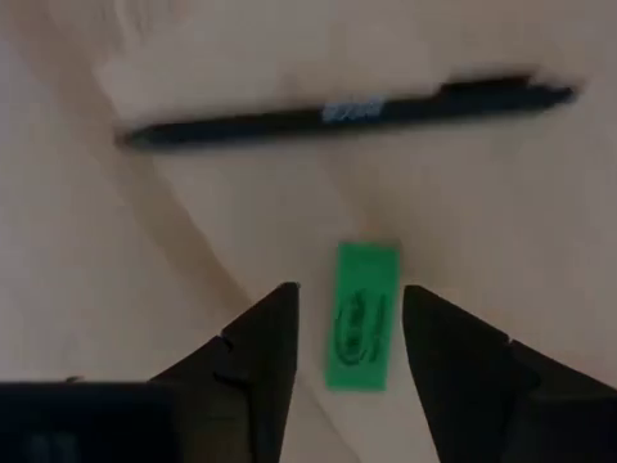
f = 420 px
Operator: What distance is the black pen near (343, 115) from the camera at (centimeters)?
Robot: 13.2 centimeters
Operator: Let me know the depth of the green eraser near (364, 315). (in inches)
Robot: 5.5 inches
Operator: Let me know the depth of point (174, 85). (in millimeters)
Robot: 132 millimeters
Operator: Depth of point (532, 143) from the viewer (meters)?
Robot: 0.141 meters
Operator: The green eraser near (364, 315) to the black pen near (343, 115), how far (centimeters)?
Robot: 6.6 centimeters
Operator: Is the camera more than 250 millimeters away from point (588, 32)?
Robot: no
